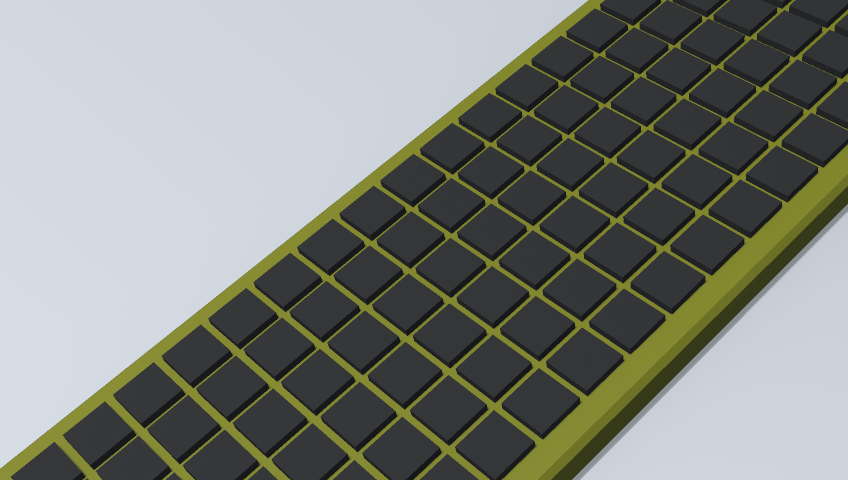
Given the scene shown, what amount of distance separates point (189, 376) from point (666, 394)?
146mm

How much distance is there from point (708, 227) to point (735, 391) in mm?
53

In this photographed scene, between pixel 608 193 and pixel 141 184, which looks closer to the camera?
pixel 608 193

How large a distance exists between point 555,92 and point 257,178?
11.5cm

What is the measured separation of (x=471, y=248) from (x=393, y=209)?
32mm

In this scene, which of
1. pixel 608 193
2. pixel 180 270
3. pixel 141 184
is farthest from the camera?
pixel 141 184

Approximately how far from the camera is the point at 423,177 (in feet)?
1.378

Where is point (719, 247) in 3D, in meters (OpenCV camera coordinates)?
(0.091, 0.002, 0.379)

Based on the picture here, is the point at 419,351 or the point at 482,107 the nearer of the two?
the point at 419,351

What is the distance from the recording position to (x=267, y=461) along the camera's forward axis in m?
0.360

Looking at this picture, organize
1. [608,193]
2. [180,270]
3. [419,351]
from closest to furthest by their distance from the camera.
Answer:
[419,351] → [608,193] → [180,270]

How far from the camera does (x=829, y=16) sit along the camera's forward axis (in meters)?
0.438

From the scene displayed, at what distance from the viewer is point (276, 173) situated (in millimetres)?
458

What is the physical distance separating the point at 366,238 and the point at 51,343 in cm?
11.5

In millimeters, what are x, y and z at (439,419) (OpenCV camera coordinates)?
(4, 52, 356)

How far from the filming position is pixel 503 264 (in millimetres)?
390

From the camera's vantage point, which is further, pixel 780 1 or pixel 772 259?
pixel 780 1

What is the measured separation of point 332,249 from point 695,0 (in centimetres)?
16.7

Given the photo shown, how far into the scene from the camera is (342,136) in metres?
0.465

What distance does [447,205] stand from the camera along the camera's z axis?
1.344 ft

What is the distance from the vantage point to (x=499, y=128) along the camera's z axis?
429 millimetres

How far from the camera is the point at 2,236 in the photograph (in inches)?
18.16

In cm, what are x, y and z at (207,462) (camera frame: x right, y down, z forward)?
(-6.3, 6.5, 35.9)
